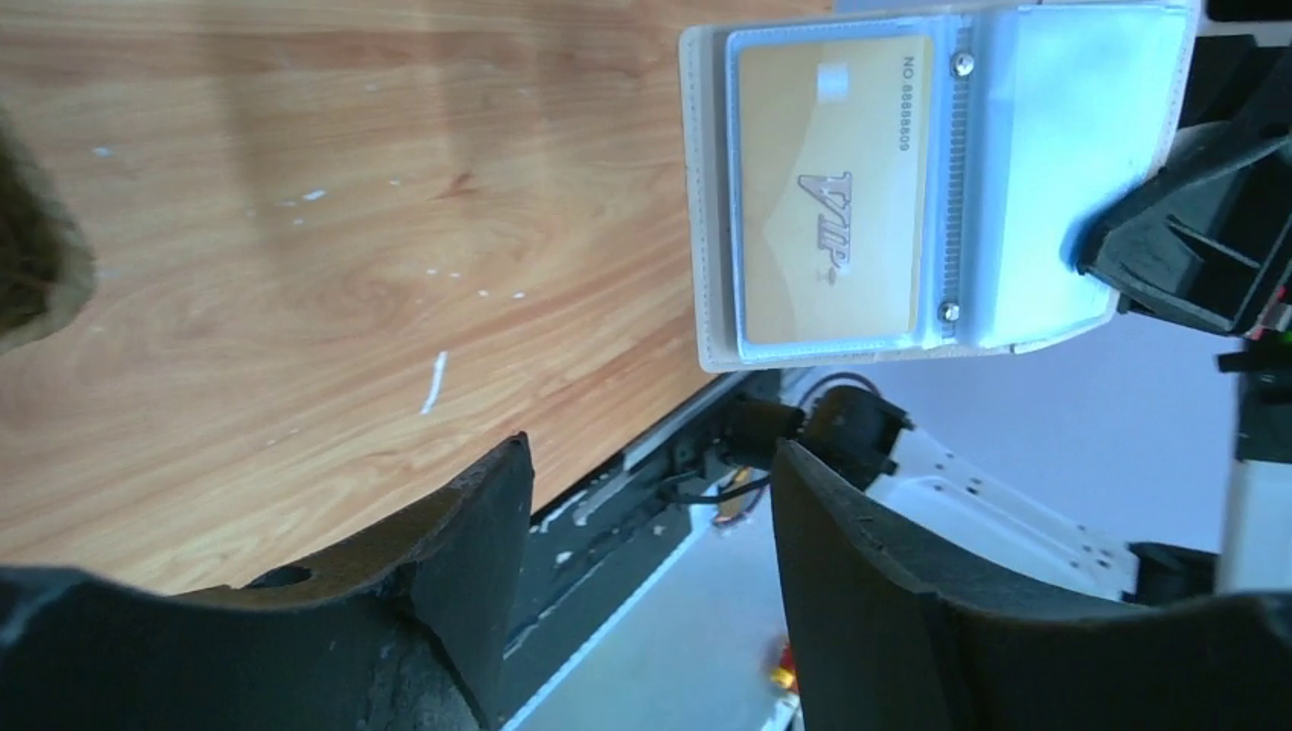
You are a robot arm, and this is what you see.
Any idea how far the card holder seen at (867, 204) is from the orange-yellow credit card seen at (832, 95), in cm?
3.3 cm

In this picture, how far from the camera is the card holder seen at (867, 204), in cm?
19.9 cm

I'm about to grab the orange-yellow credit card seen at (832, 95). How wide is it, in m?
0.054 m

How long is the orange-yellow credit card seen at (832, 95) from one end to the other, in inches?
3.5 in

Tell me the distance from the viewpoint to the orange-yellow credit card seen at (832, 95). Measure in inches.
7.4 in

